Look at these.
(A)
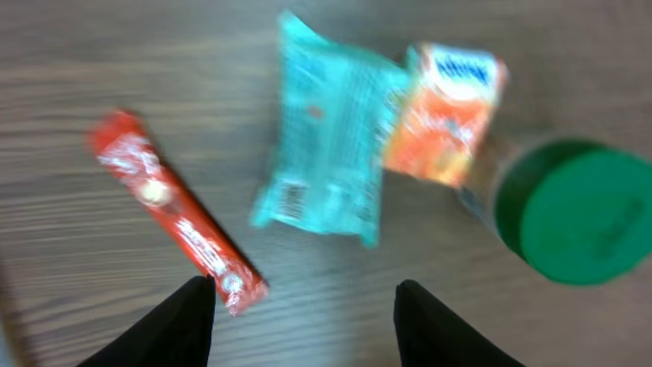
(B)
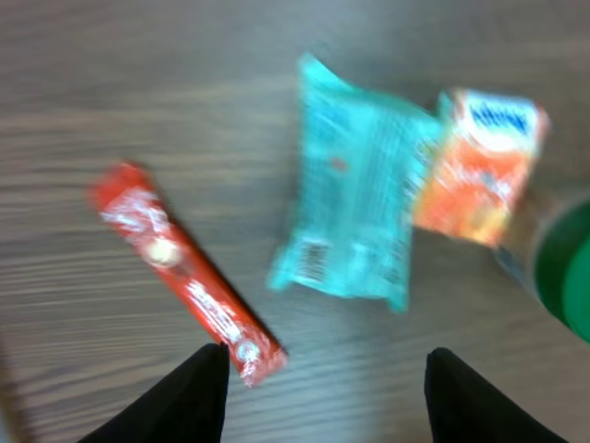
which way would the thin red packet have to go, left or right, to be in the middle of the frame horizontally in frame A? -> right
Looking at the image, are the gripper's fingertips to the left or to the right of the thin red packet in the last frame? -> right
